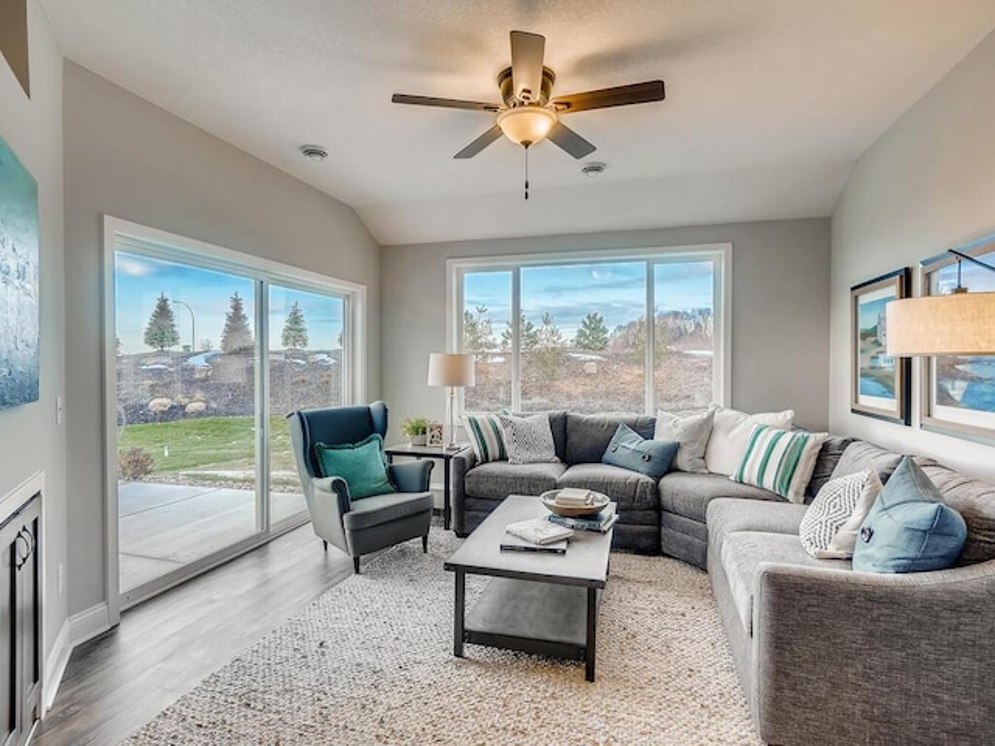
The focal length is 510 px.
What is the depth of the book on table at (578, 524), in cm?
271.1
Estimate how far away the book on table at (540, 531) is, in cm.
255.7
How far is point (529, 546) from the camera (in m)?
2.412
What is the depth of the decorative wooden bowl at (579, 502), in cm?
273.8
